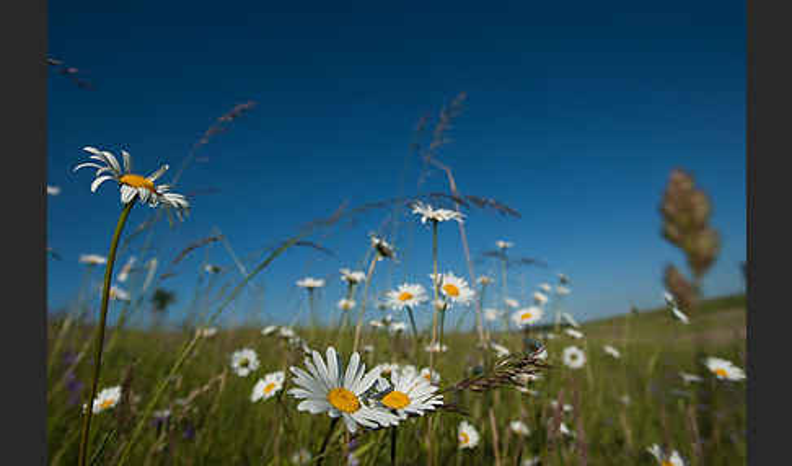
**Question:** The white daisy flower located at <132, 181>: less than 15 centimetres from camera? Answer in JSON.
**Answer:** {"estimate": false}

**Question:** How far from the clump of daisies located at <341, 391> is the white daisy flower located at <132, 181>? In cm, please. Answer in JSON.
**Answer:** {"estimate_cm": 13.0}

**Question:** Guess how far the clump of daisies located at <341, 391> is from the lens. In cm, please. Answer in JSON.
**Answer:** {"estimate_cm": 17.9}

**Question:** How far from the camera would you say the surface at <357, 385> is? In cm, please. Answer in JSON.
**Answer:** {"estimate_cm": 18.4}

